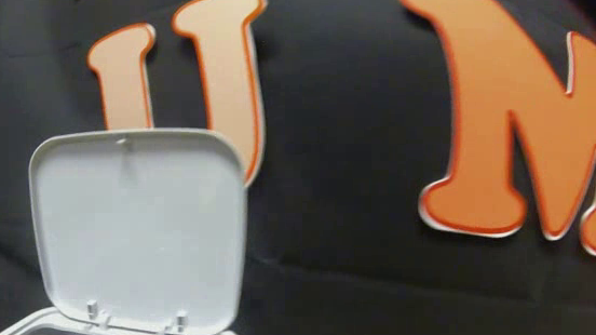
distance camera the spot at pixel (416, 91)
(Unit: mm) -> 333 mm
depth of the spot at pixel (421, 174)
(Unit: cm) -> 33.5 cm
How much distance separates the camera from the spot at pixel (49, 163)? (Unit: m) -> 0.230 m
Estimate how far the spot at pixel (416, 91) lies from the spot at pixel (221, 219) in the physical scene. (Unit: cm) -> 24.3 cm
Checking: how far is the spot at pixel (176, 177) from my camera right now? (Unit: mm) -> 252 mm
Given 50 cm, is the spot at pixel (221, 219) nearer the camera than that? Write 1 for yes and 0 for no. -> 1
